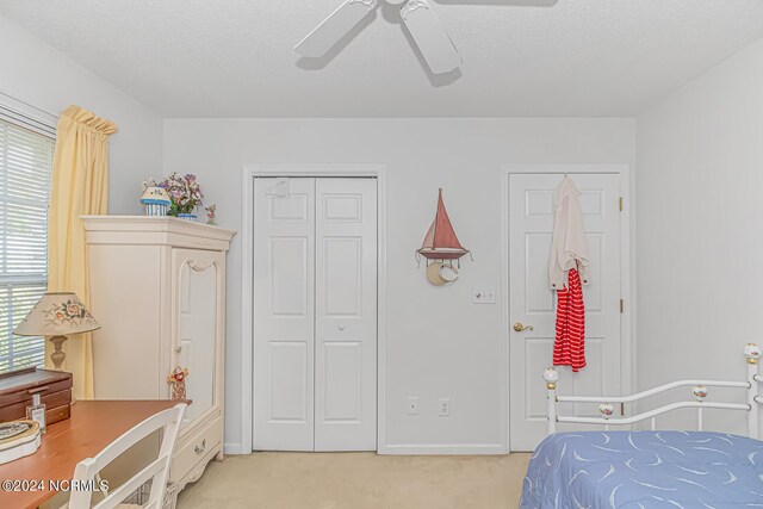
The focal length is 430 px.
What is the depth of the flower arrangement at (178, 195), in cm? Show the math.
Opposite edges: (142, 190), (202, 190)
True size ≈ 38.9 cm
Size in pixels = 202 − 142 = 60 px
Distance from the camera = focal length × true size ÷ size in pixels = 430 × 38.9 ÷ 60 = 278.8 cm
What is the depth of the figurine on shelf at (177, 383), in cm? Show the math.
Opposite edges: (178, 366), (176, 400)
True size ≈ 18.8 cm
Size in pixels = √((178 − 176)² + (400 − 366)²) = 34 px
Distance from the camera = focal length × true size ÷ size in pixels = 430 × 18.8 ÷ 34 = 237.8 cm
